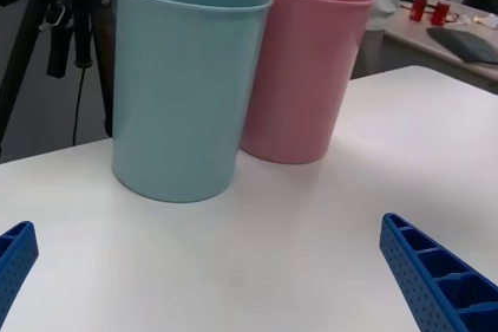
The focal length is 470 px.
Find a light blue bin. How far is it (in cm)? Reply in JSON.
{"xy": [185, 65], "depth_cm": 41.2}
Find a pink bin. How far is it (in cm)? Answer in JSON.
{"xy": [309, 46], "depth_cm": 51.7}
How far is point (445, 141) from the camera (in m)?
0.734
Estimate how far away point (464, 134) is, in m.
0.769
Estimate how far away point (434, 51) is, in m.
1.406
